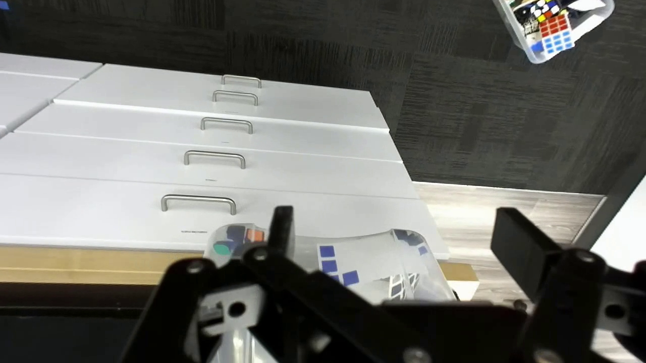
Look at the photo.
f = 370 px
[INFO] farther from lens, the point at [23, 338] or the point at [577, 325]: The point at [23, 338]
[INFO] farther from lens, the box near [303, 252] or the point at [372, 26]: The point at [372, 26]
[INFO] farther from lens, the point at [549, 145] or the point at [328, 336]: The point at [549, 145]
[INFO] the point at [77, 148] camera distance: 0.685 m
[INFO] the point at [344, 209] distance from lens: 0.633 m
